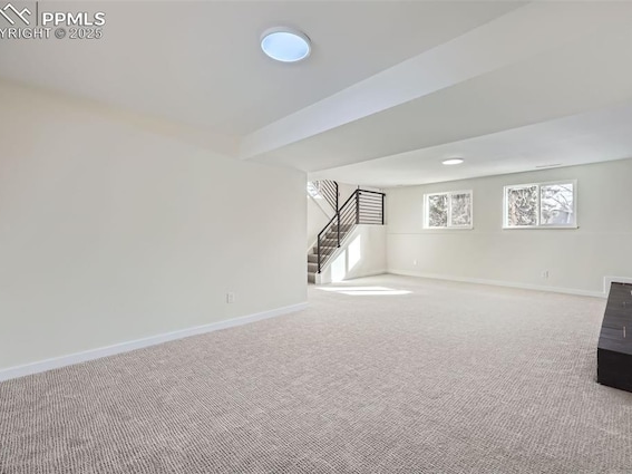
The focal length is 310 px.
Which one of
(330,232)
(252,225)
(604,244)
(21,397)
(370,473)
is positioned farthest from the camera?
(330,232)

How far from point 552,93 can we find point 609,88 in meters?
0.34

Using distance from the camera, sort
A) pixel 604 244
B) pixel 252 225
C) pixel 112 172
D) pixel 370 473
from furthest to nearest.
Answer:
pixel 604 244
pixel 252 225
pixel 112 172
pixel 370 473

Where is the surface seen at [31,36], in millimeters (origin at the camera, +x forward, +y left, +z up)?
(1971, 1744, 1233)

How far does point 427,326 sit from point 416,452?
7.62 ft

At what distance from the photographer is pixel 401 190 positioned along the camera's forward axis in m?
8.47

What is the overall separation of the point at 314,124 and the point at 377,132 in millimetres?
575

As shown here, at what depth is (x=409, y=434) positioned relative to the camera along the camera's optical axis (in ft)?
5.83

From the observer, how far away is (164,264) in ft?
11.0

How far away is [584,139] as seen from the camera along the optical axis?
13.2 feet

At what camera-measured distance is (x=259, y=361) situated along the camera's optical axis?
281 centimetres

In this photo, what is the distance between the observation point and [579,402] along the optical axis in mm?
2078

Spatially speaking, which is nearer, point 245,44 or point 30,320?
point 245,44

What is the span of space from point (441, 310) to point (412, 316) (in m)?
0.58

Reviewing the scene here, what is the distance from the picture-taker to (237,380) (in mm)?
2456

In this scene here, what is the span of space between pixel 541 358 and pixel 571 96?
2.19m

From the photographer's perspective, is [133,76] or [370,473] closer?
[370,473]

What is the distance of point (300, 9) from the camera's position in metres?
1.69

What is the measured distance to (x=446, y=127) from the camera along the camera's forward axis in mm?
2733

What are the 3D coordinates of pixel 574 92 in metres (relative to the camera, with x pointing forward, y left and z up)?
(2.06, -1.72, 0.96)

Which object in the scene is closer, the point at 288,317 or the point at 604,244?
the point at 288,317

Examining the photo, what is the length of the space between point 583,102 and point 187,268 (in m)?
3.81

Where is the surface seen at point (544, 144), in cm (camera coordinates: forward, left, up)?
(423, -312, 126)
